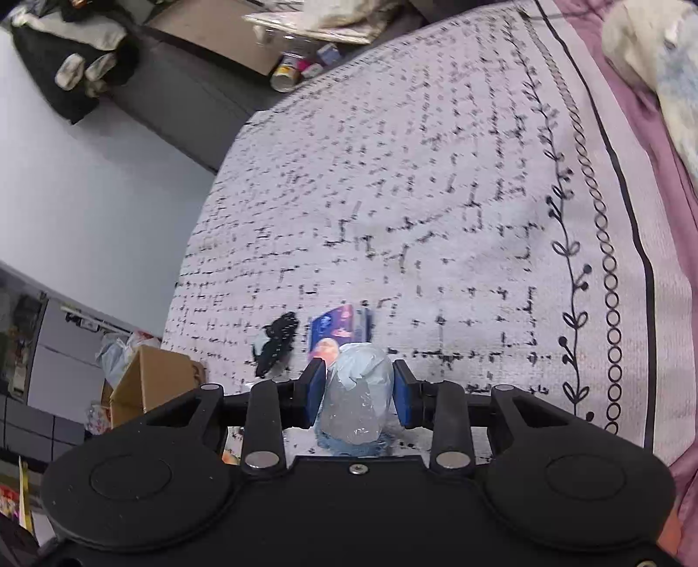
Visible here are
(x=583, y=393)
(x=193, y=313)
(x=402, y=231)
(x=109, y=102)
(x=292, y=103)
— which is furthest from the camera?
(x=109, y=102)

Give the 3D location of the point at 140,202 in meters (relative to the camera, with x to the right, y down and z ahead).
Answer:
(-1.022, -0.398, 1.244)

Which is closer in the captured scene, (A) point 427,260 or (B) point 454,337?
(B) point 454,337

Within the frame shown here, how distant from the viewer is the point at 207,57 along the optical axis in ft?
1.982

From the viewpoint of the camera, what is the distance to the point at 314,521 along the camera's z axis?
41mm

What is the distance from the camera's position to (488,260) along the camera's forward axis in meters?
0.202

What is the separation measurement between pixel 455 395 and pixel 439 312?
12.6cm

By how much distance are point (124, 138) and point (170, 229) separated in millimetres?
535

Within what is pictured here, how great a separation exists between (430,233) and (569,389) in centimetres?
14.7

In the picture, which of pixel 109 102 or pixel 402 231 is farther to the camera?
pixel 109 102

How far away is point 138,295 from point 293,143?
1188 millimetres

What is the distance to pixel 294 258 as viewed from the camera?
0.343m

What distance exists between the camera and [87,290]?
1.016 metres

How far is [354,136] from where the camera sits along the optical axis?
376 mm

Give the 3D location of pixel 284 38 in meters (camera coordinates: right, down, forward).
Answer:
(-0.192, -0.642, 0.644)

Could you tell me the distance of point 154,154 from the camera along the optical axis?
1.294m

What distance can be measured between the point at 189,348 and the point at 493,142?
0.472 metres

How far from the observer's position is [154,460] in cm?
4.8

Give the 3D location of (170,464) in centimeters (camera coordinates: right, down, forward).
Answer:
(-3.6, 3.4, 4.8)

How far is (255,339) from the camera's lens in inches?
12.31

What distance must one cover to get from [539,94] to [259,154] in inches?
18.20

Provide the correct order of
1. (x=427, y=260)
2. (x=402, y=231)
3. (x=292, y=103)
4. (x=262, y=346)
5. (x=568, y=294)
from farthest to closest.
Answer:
(x=292, y=103) > (x=262, y=346) > (x=402, y=231) > (x=427, y=260) > (x=568, y=294)

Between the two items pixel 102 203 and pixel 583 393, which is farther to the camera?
pixel 102 203
